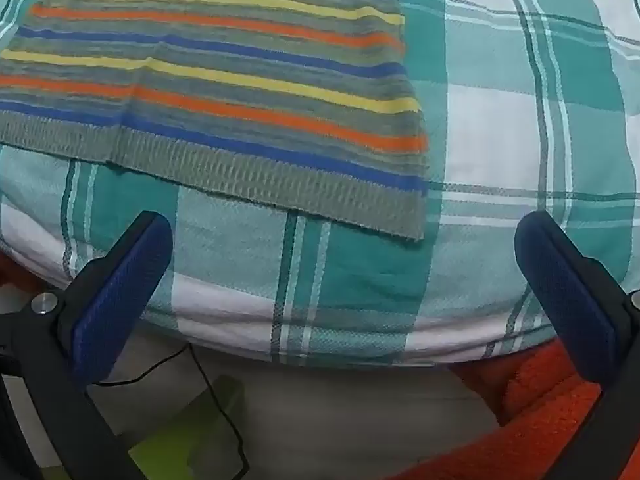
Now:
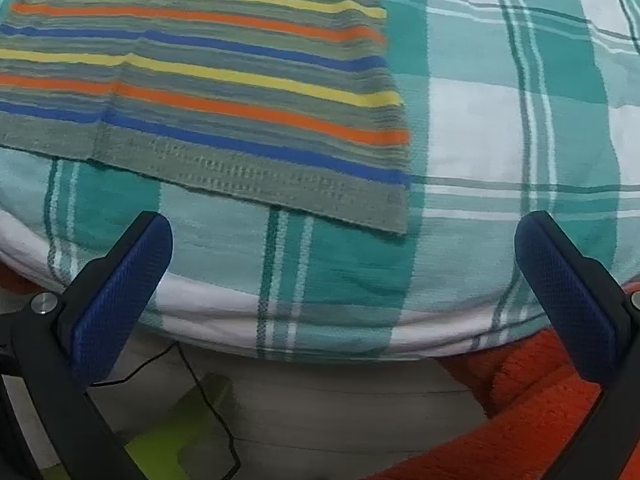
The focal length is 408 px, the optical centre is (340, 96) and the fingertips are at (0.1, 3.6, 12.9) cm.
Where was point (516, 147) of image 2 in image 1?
[533, 154]
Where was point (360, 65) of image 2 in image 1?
[379, 71]
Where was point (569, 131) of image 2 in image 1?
[585, 139]
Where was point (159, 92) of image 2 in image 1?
[178, 96]
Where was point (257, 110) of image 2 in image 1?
[275, 115]
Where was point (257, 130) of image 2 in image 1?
[275, 135]
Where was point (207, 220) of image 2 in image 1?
[224, 224]
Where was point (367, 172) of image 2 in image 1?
[385, 178]
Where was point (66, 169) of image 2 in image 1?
[84, 171]
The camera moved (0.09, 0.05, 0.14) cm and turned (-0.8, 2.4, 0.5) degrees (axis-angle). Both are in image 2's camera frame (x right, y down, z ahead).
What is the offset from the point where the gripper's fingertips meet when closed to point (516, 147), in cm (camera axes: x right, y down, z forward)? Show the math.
In image 1: (533, 154)
Lens distortion: too large to triangulate
Depth ≈ 27.9 cm
Right of the camera ≈ 13.0 cm
Down from the camera ≈ 3.8 cm
Offset = (right, down, depth) - fingertips = (13.0, 3.8, 27.9) - (0.1, 3.6, 12.9) = (12.9, 0.2, 15.0) cm
Between the fingers? no
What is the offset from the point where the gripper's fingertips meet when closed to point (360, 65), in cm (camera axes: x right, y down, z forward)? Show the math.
In image 1: (379, 71)
Lens distortion: small
Without the rotation = (379, 71) rotated by (0.8, -2.4, -0.5) degrees = (362, 65)
Shift in x = 362 - 360 = 2 px, too small to triangulate
Depth ≈ 30.1 cm
Right of the camera = (x - centre x) * depth / focal length = (360 - 340) * 30.1 / 408 = 1.5 cm
Down from the camera = (y - centre y) * depth / focal length = (65 - 96) * 30.1 / 408 = -2.3 cm
Offset = (right, down, depth) - fingertips = (1.5, -2.3, 30.1) - (0.1, 3.6, 12.9) = (1.4, -5.9, 17.2) cm
Between the fingers? no
